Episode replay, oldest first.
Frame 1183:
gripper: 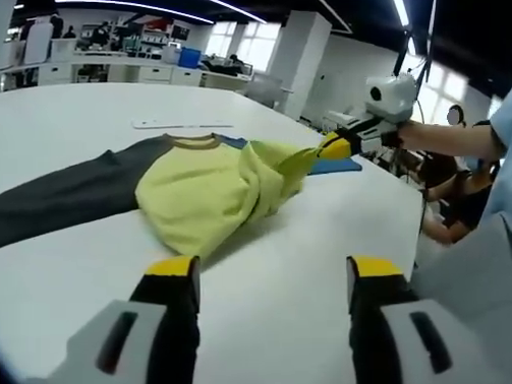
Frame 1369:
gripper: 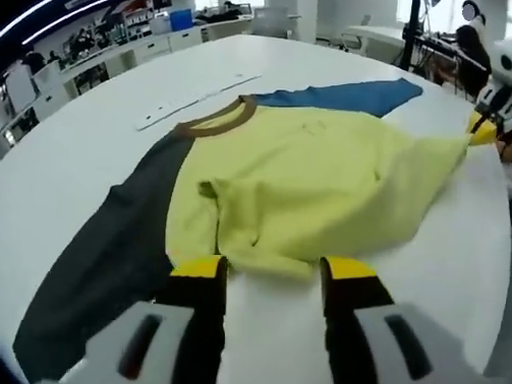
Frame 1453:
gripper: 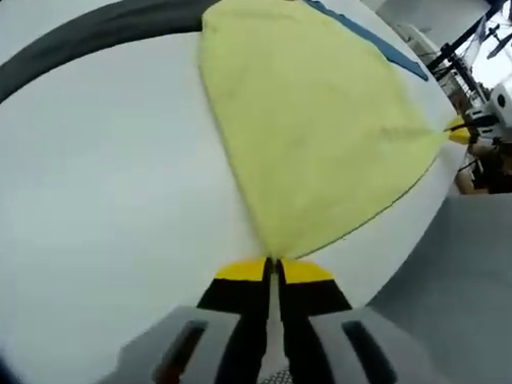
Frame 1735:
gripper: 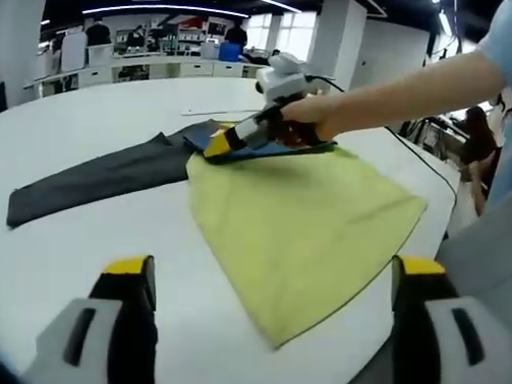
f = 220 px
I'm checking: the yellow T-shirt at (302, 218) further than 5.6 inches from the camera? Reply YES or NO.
YES
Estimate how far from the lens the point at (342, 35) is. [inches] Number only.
122
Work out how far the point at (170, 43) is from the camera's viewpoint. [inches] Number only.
180
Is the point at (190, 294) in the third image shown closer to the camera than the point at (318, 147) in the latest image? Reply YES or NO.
YES
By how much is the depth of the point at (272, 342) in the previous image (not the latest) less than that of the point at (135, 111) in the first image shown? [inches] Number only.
15
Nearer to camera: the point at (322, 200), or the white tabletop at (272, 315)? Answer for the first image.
white tabletop at (272, 315)
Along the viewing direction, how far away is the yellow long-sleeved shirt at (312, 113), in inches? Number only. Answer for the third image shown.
7
